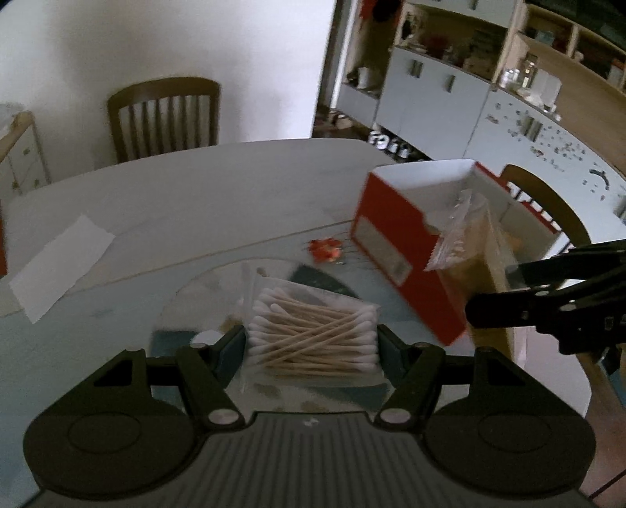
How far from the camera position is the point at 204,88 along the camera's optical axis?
911mm

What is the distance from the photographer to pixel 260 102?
3.809ft

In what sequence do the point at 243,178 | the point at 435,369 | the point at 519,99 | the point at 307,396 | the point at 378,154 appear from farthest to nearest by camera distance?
the point at 519,99 > the point at 378,154 > the point at 243,178 > the point at 307,396 > the point at 435,369

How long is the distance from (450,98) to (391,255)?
2.073 m

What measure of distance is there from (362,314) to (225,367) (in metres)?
0.074

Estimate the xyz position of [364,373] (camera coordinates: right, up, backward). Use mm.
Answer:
(25, -53, -128)

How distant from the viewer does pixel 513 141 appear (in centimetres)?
146.3

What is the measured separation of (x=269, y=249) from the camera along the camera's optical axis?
0.372 m

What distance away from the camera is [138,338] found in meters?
0.255

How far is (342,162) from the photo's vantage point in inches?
22.47

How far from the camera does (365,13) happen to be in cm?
211.9

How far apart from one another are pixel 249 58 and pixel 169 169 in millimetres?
845

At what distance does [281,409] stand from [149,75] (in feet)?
3.861

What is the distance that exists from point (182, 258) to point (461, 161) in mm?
462

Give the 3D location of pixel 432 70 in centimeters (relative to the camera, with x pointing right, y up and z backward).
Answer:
(95.1, 147.1, -177.9)

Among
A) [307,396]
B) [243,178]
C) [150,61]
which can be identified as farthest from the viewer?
[150,61]

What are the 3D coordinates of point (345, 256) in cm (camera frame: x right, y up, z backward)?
(4.6, 0.5, -38.6)

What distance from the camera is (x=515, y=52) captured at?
124.2 cm

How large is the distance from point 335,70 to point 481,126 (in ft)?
5.683

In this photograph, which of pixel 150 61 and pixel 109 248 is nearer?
pixel 109 248

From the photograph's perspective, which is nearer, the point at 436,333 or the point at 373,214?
the point at 436,333

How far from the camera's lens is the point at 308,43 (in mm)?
1036
